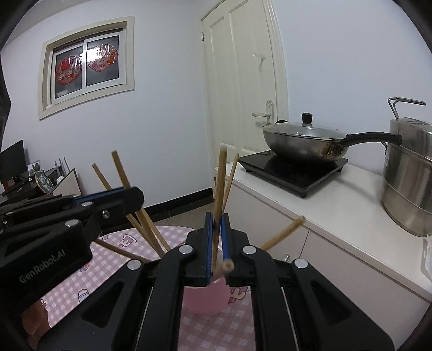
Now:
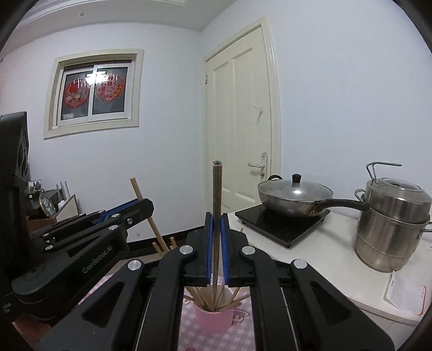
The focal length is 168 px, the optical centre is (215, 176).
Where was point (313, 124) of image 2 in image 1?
[321, 66]
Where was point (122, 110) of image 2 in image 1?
[116, 76]
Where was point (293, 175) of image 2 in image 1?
[303, 114]
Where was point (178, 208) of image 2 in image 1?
[183, 170]
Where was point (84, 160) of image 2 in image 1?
[81, 132]
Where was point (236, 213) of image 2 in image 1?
[240, 159]
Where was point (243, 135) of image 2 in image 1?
[245, 85]
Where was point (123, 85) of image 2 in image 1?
[116, 53]
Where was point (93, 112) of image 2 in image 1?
[87, 84]
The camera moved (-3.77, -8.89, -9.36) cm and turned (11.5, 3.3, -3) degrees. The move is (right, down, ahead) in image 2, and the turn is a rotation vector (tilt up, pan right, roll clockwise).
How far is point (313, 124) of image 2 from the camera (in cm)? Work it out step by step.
In image 1: (321, 66)
Lens distortion: too large to triangulate
Depth ≈ 73.1 cm
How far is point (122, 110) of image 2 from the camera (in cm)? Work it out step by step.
In image 1: (116, 76)
Lens distortion: too large to triangulate
Depth ≈ 137.8 cm
